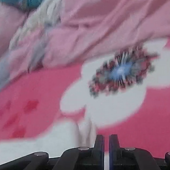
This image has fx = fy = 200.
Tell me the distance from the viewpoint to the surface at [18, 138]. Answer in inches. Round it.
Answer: Its depth is about 15 in.
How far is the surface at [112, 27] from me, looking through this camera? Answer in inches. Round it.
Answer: The surface at [112, 27] sits about 16 in away.
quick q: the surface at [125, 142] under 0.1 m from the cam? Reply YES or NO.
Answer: NO
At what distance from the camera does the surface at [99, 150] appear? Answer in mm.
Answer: Looks like 104 mm.
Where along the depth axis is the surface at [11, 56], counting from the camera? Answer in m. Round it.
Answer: The depth is 0.74 m.
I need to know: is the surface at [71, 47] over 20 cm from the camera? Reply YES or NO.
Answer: YES
